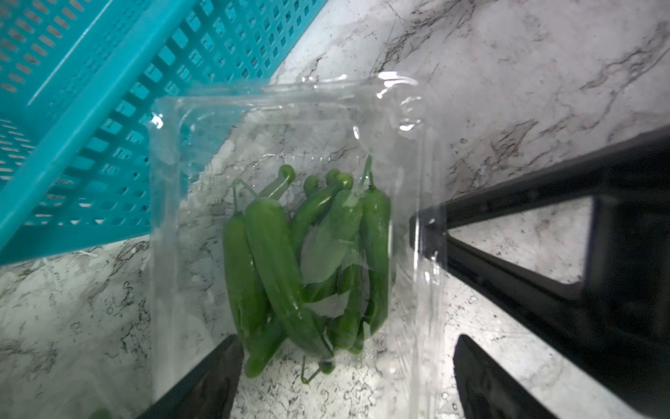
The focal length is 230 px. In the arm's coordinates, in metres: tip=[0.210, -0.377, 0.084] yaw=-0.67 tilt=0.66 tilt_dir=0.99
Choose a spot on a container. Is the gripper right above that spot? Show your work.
Container: pixel (371, 384)
Where the gripper would land: (348, 308)
Error right in the picture ≈ 0.015 m
Error up in the picture ≈ -0.046 m
Picture right, in the arm's axes = (cos(yaw), sin(yaw)) = (cos(-0.67), sin(-0.67)) = (0.784, -0.621)
Picture up, in the arm's axes = (-sin(yaw), cos(yaw)) = (0.621, 0.784)
Move = error right × picture right + error up × picture up = 0.015 × (0.784, -0.621) + (-0.046) × (0.621, 0.784) = (-0.017, -0.045) m
Target = tip + move = (0.210, -0.377) + (-0.017, -0.045) = (0.193, -0.422) m
Distance to move = √((-0.017)² + (-0.045)²) = 0.048 m
Lined up (within 0.02 m)? 0.048 ≥ 0.02, so no
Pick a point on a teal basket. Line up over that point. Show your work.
Teal basket: pixel (89, 60)
Where the gripper would land: (348, 308)
Error right in the picture ≈ -0.254 m
Error up in the picture ≈ 0.214 m
Picture right, in the arm's axes = (cos(yaw), sin(yaw)) = (cos(-0.67), sin(-0.67)) = (0.784, -0.621)
Picture up, in the arm's axes = (-sin(yaw), cos(yaw)) = (0.621, 0.784)
Move = error right × picture right + error up × picture up = -0.254 × (0.784, -0.621) + 0.214 × (0.621, 0.784) = (-0.066, 0.326) m
Target = tip + move = (0.210, -0.377) + (-0.066, 0.326) = (0.144, -0.051) m
Distance to move = √((-0.066)² + 0.326²) = 0.333 m
Lined up already (within 0.02 m)? 0.333 ≥ 0.02, so no
